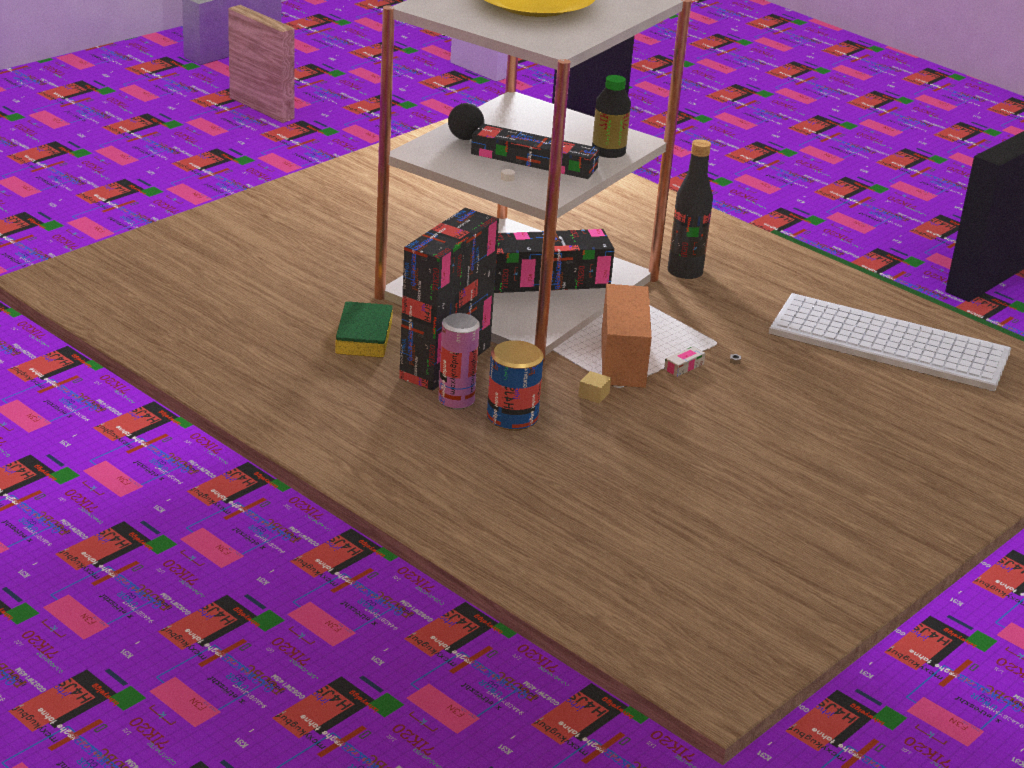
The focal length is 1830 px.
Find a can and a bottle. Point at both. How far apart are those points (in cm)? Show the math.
Can: pixel (458, 361), depth ~ 259.1 cm
Bottle: pixel (612, 118), depth ~ 278.9 cm
Offset across the image ~ 43.7 cm
Depth offset = 278.9 - 259.1 = 19.8 cm
Total distance = sqrt(offset across the image**2 + depth offset**2) = sqrt(43.7**2 + 19.8**2) = 48.0 cm
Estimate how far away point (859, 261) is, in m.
4.900
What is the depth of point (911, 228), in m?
5.095
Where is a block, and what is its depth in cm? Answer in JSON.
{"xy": [594, 387], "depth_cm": 266.7}
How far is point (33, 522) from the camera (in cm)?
366.7
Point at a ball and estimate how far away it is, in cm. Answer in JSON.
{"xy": [465, 120], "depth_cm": 280.8}
